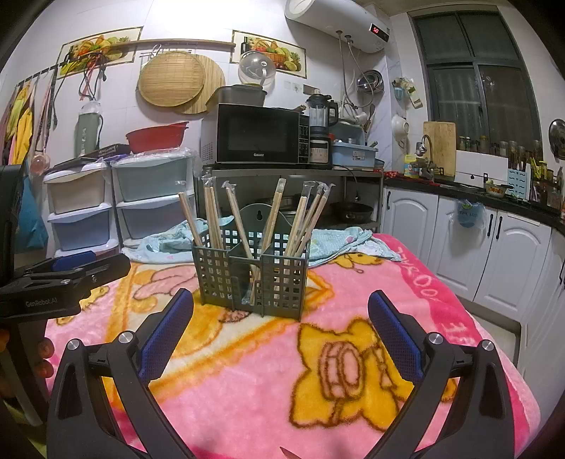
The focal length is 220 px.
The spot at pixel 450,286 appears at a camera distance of 40.4 in.
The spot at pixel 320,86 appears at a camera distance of 53.1 in.
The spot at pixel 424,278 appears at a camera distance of 15.2 in.
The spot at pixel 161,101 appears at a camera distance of 33.3 in.
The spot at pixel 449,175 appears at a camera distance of 51.8 in.
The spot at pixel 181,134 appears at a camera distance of 31.0 in.
